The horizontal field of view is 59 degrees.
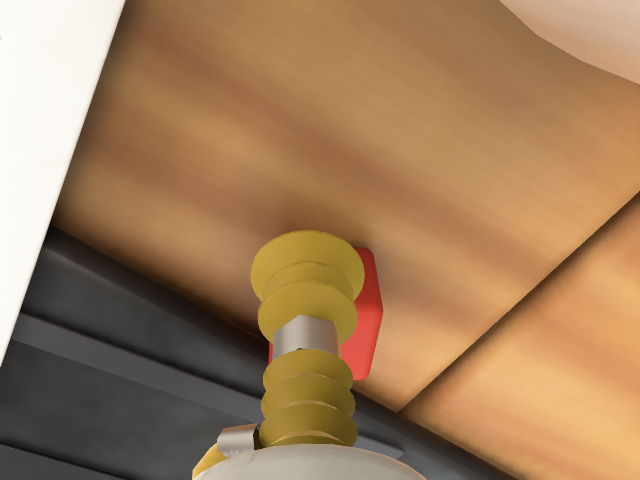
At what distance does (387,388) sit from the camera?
250mm

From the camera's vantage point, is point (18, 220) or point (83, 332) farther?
point (83, 332)

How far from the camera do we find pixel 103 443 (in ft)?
0.796

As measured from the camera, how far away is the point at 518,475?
11.57 inches

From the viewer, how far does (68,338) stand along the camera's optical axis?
7.91 inches

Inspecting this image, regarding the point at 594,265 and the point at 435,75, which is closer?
the point at 435,75

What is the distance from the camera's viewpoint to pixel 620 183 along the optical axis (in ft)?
0.626

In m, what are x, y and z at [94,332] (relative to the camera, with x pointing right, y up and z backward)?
(-0.081, -0.033, -0.204)

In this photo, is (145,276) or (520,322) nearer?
(145,276)

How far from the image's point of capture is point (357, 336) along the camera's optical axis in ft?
0.592

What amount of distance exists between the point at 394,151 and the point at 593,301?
0.350 ft

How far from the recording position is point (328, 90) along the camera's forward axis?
0.553ft

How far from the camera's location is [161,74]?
16.4 centimetres

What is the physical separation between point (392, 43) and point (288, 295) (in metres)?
0.089

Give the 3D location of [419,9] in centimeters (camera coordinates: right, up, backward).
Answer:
(2.7, 6.3, -15.6)

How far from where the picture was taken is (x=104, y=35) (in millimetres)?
140

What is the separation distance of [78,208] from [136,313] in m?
0.041

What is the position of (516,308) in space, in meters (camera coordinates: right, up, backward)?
(0.081, -0.028, -0.233)

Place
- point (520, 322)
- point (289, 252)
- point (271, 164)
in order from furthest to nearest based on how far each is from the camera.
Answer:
point (520, 322), point (271, 164), point (289, 252)

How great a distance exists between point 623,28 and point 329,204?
0.128 m

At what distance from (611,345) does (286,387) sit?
0.194m

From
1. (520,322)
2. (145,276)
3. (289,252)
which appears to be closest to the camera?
(289,252)

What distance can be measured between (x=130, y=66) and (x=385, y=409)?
0.564 ft
